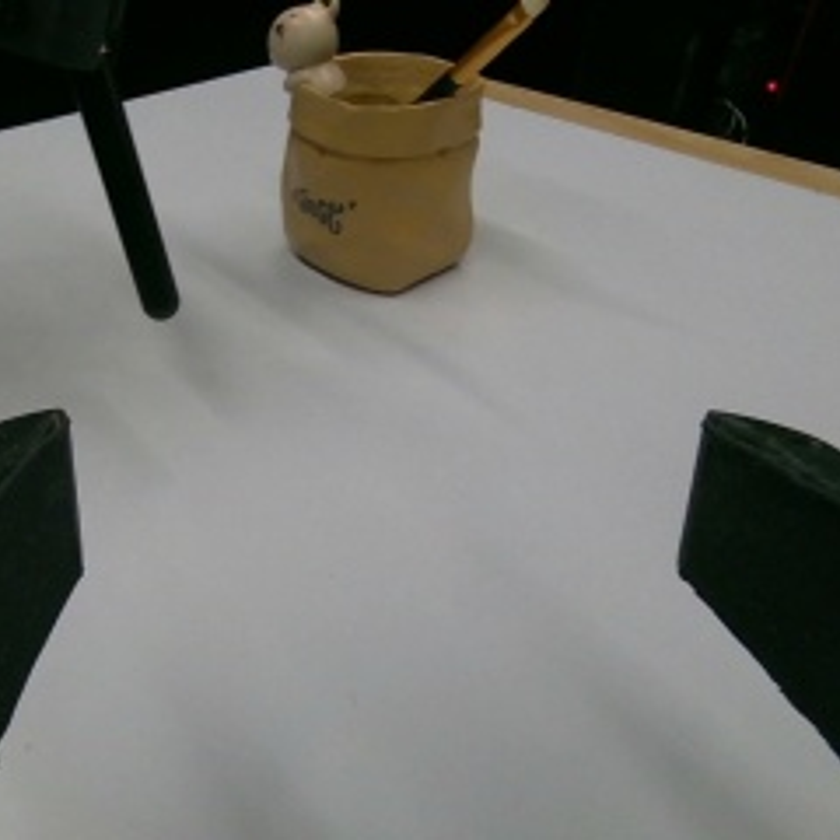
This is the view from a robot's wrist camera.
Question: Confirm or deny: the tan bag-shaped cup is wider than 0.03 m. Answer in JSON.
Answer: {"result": true}

